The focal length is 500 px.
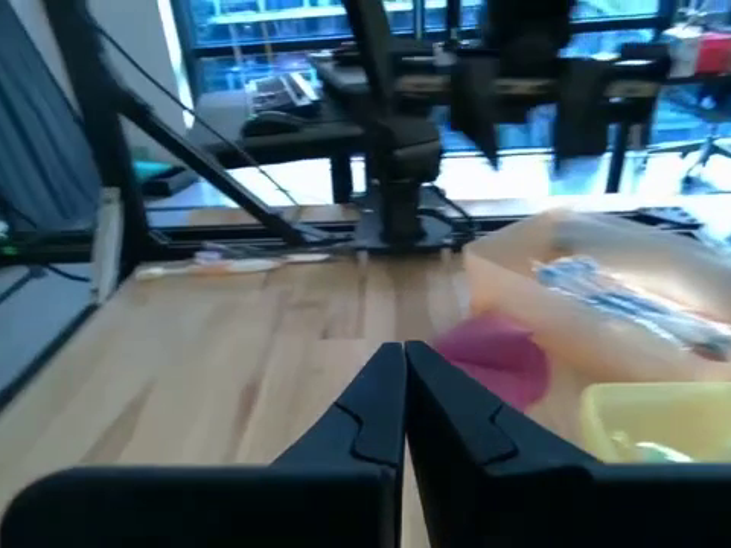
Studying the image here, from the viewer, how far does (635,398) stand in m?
0.322

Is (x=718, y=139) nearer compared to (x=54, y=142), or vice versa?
(x=54, y=142)

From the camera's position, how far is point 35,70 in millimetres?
2667

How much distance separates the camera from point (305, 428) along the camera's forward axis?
0.396 meters

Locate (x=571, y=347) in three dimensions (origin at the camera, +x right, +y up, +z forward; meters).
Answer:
(0.186, -0.067, 0.444)

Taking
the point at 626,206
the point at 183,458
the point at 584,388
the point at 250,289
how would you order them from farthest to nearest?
the point at 626,206 > the point at 250,289 > the point at 584,388 > the point at 183,458

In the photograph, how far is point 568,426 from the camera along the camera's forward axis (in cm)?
38.1

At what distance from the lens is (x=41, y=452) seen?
387mm

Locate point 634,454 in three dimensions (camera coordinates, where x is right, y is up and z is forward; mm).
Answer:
(165, -111, 301)

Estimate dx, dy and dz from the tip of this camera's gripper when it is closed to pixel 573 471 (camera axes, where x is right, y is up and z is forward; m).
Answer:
(0.006, 0.003, -0.072)

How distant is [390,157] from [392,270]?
138 mm

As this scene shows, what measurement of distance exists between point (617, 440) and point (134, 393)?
393 mm

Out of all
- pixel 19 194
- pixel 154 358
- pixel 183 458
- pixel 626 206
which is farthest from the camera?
pixel 19 194

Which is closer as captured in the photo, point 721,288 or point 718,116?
point 721,288

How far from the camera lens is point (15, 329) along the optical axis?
208.1 centimetres

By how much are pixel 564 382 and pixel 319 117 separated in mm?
815

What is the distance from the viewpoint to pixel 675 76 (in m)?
2.127

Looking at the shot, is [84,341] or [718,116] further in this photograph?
[718,116]

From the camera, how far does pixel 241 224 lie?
72.5 centimetres

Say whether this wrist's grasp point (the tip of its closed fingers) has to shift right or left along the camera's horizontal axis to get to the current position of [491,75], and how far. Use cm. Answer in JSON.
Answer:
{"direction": "right", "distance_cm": 7.4}

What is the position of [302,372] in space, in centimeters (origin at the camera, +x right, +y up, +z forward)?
(-5.9, -9.1, 45.6)

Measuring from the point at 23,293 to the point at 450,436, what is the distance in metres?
2.842

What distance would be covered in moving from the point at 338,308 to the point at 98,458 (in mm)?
268

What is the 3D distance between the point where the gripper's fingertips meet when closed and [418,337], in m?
0.389

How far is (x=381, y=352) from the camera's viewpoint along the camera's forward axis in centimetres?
9.8

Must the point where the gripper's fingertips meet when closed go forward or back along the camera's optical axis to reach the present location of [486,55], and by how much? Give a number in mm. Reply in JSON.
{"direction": "forward", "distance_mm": 231}

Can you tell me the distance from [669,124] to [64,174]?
4036 millimetres
